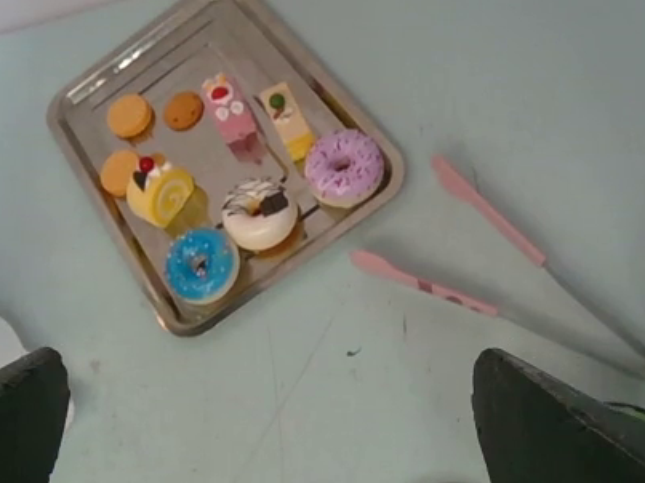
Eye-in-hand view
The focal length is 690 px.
Would the tray at x=220, y=34 turn out narrow enough for fingers spreading to 0.6 m? Return a boolean. True
Give the horizontal direction the tray at x=220, y=34 has to move in to be centred in the image. Right
